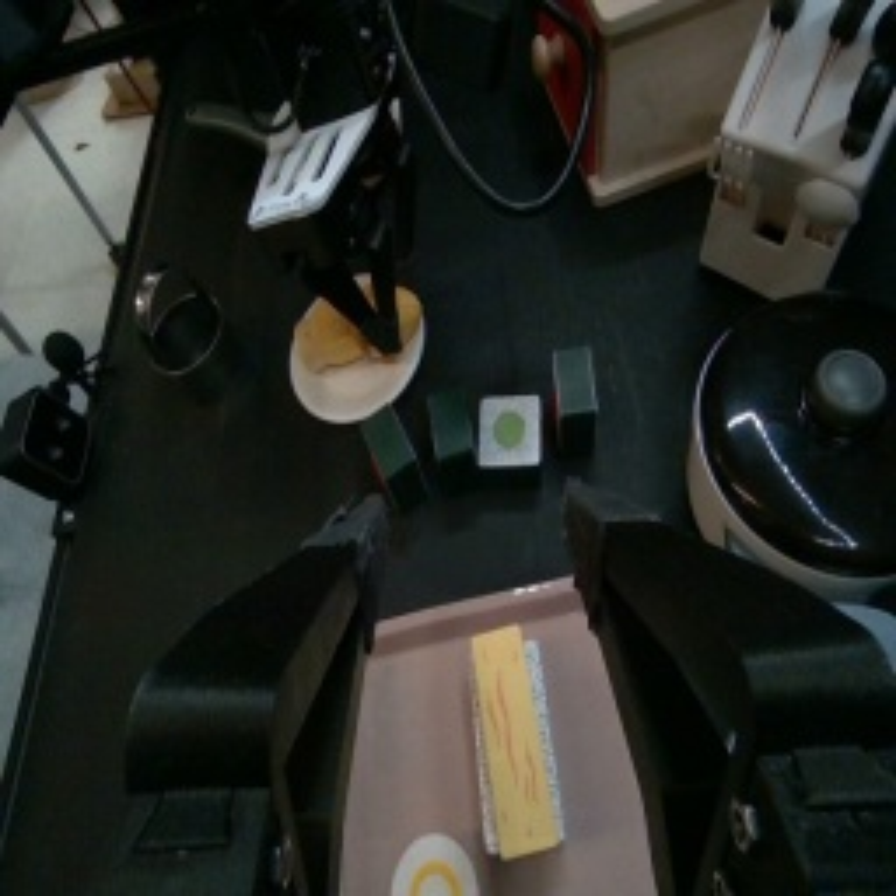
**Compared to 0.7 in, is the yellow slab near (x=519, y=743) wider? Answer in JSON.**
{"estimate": true}

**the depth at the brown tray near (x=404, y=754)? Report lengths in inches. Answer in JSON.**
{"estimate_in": 11.3}

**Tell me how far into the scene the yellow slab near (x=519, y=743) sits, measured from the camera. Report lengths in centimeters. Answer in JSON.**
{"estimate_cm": 24.6}

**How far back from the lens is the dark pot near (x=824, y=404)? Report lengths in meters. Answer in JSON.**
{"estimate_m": 0.235}

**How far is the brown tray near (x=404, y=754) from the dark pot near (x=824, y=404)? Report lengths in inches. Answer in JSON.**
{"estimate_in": 9.2}

